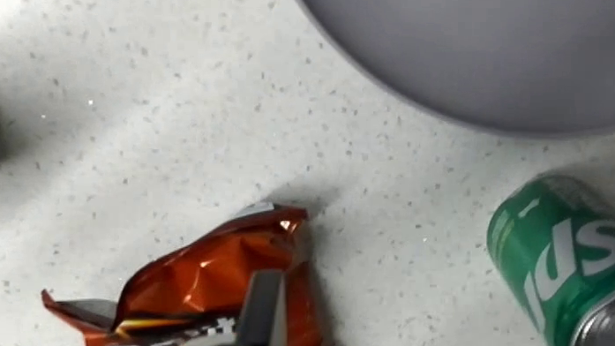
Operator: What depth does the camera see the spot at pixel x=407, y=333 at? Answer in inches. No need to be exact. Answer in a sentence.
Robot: The camera is separated from the spot at pixel x=407, y=333 by 13 in.
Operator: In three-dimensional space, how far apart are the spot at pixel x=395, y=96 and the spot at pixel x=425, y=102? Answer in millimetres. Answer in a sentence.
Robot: Taking depth into account, the spot at pixel x=395, y=96 and the spot at pixel x=425, y=102 are 15 mm apart.
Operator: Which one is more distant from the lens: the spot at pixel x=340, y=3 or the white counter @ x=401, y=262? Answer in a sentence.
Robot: Ranking the spot at pixel x=340, y=3 and the white counter @ x=401, y=262 by depth, the farther comes out as the white counter @ x=401, y=262.
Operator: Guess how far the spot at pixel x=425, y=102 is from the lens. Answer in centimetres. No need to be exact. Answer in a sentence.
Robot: The z-distance from the camera to the spot at pixel x=425, y=102 is 28 cm.
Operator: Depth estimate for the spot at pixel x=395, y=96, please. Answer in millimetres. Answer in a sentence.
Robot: The spot at pixel x=395, y=96 has a depth from the camera of 273 mm.
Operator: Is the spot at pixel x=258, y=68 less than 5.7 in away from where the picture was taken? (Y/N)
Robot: N.
